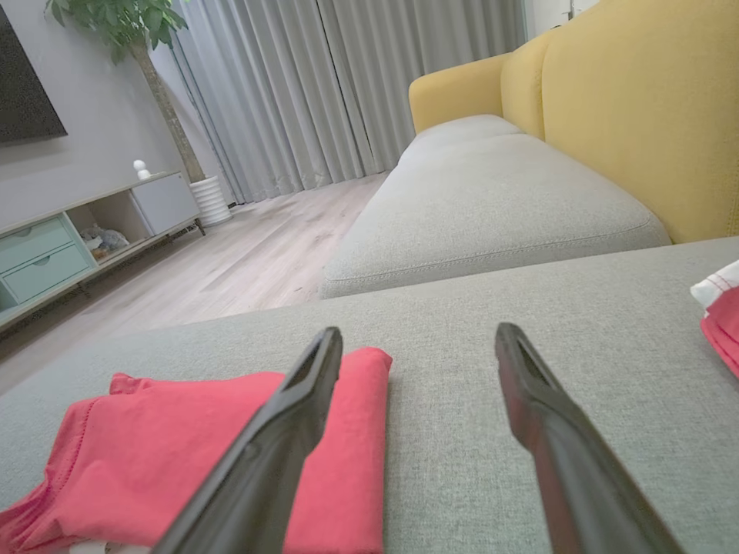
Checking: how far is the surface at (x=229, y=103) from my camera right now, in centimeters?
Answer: ~377.7 cm
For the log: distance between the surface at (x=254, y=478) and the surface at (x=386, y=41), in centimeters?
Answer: ~383.0 cm
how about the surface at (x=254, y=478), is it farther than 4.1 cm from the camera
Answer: yes
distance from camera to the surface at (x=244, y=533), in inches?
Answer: ~2.2 in
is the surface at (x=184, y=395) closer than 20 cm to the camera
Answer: no
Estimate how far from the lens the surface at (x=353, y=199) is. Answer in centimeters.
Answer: ~292.5 cm
